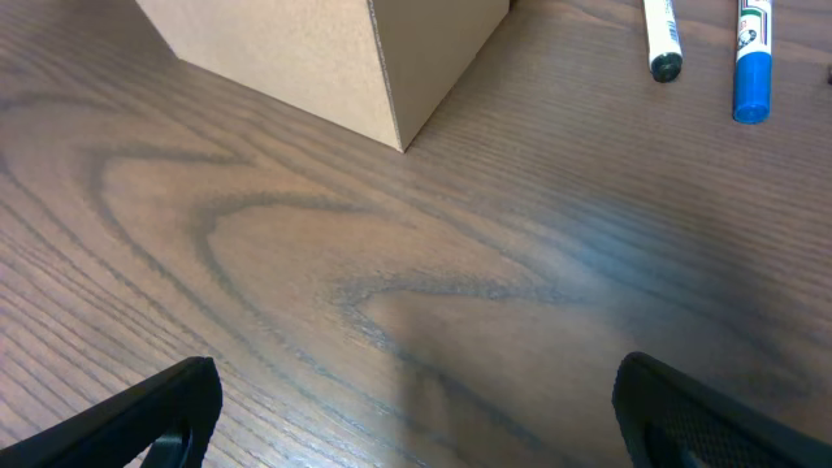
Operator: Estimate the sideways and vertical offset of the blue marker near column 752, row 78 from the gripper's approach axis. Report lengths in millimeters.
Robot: Right by 176 millimeters; up by 54 millimeters
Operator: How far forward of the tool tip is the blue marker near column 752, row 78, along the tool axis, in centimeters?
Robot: About 16.0 centimeters
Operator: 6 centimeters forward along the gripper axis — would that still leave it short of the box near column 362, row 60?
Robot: Yes
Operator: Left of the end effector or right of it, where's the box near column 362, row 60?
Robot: Left
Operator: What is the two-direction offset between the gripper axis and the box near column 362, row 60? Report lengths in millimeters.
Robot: Left by 24 millimeters; up by 63 millimeters
